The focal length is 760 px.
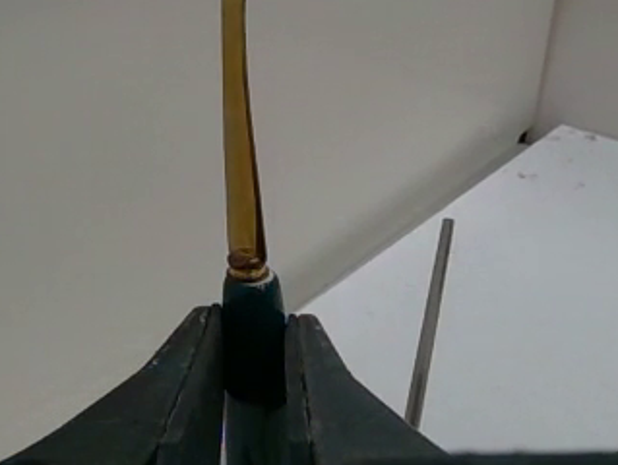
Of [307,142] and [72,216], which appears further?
[307,142]

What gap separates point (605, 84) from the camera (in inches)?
26.15

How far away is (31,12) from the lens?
27.4 cm

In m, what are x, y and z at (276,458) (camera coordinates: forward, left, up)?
(0.132, 0.006, -0.040)

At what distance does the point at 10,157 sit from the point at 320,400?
23.2cm

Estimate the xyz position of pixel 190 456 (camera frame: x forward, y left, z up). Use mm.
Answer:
(92, 14, -27)

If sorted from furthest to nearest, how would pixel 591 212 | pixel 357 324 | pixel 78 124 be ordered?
pixel 591 212, pixel 357 324, pixel 78 124

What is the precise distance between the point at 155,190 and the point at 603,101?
465 millimetres

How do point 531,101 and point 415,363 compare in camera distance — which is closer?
point 415,363

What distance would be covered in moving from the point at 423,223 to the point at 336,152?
0.377ft

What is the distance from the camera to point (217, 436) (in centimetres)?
12.5

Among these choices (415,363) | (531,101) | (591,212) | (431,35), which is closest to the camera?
(415,363)

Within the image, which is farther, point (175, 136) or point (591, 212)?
point (591, 212)

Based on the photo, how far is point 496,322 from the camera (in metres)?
0.461

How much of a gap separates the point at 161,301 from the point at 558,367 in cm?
22.3

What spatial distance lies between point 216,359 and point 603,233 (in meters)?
0.479

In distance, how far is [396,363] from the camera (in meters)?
0.430

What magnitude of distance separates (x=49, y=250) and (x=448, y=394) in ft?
0.725

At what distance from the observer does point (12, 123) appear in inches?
11.22

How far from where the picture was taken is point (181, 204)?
0.377m

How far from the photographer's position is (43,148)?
11.79 inches

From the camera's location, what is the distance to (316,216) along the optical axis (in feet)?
1.580

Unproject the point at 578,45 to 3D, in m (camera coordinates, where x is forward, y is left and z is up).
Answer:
(0.666, -0.233, 0.162)
